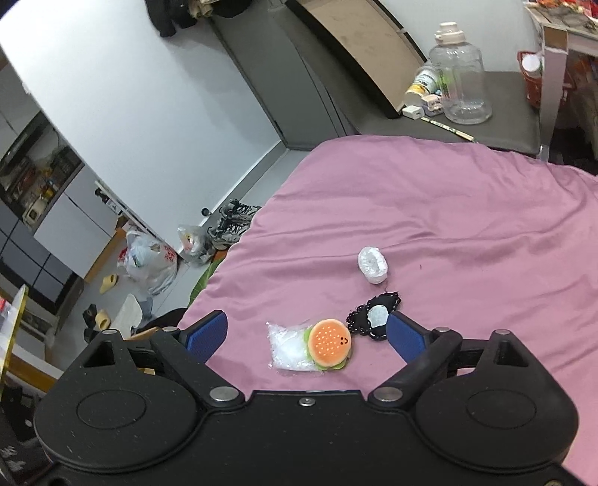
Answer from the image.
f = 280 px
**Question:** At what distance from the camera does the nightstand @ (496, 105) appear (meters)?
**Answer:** 0.48m.

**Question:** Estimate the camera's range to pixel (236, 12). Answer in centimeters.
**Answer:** 84cm.

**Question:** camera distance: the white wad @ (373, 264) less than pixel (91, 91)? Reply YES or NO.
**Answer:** YES.

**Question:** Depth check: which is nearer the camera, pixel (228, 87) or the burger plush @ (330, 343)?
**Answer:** The burger plush @ (330, 343).

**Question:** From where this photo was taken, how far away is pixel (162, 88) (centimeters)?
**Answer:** 102cm.

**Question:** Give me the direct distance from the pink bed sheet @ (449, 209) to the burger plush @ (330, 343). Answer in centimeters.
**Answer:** 24cm.

